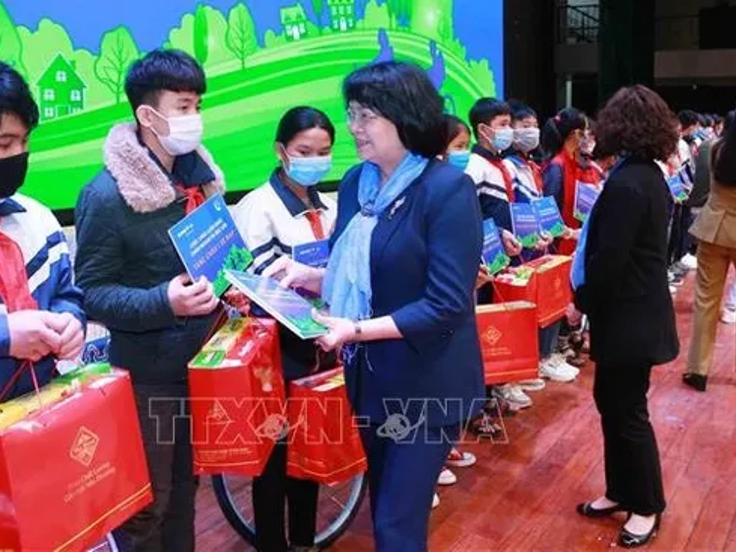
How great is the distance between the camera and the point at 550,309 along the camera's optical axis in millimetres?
3556

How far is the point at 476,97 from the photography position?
5.44 meters

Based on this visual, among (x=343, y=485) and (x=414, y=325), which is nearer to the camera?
(x=414, y=325)

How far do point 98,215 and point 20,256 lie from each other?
1.24 ft

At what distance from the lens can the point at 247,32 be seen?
365cm

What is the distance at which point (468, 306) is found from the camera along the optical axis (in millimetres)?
1744

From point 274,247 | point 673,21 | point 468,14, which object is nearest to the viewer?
point 274,247

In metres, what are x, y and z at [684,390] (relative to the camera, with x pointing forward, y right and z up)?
(4.36, 1.61, -0.58)

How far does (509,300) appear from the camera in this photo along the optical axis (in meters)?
3.29

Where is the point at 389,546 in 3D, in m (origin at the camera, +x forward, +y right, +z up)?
(1.78, 0.04, -0.57)

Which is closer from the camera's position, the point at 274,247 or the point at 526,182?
the point at 274,247

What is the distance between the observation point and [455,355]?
1780 millimetres

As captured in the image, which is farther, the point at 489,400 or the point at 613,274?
the point at 489,400

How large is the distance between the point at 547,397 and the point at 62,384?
125 inches

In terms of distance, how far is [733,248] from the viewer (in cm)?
418

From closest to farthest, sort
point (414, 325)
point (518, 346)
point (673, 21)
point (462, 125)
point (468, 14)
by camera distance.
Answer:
point (414, 325)
point (518, 346)
point (462, 125)
point (468, 14)
point (673, 21)

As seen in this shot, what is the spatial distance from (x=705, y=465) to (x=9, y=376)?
2.82 meters

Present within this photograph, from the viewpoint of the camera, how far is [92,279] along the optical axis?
1.85 m

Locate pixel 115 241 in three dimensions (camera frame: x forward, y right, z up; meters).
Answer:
(1.85, -0.56, 0.08)

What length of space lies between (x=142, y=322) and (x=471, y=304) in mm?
712

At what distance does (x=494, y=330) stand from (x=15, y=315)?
1.79 m

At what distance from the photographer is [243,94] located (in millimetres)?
3674

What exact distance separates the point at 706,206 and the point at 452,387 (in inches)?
117
